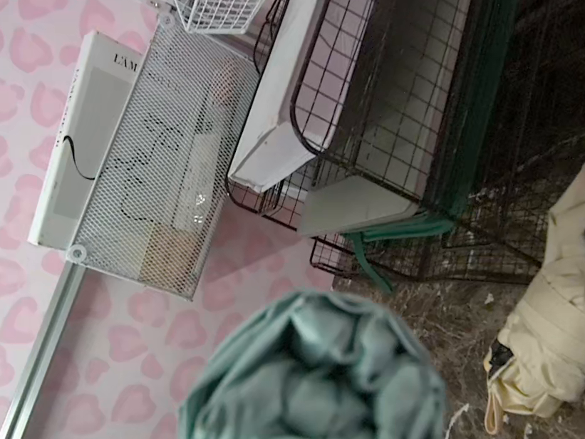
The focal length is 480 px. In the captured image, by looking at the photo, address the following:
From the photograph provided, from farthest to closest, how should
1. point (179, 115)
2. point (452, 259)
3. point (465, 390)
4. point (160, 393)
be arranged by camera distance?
point (160, 393), point (179, 115), point (452, 259), point (465, 390)

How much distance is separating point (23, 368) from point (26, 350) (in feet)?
0.079

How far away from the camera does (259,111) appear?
0.420 metres

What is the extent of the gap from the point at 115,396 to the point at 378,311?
2.492ft

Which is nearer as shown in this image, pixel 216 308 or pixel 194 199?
pixel 194 199

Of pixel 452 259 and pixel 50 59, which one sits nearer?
pixel 452 259

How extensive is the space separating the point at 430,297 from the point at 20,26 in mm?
690

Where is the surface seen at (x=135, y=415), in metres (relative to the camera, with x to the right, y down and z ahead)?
(-0.246, 0.284, 0.739)

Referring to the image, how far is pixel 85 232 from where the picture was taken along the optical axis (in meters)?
0.611

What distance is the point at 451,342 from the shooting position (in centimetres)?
48.2

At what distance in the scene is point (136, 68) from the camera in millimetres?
639

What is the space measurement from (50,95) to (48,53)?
0.199 ft

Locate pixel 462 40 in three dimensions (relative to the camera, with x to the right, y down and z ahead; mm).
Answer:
(120, -118, 342)

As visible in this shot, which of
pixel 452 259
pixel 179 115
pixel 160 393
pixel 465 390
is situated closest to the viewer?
pixel 465 390

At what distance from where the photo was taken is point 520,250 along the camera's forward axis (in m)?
0.437

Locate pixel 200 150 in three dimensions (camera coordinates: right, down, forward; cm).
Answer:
(-13.6, -9.5, 69.5)

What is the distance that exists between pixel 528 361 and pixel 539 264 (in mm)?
102

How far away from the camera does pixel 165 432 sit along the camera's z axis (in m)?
0.752

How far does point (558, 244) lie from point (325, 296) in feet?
0.968

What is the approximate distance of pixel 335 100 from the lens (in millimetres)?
343

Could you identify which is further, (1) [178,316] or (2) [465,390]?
(1) [178,316]

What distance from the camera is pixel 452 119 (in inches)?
12.80

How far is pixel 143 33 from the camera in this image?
30.15 inches
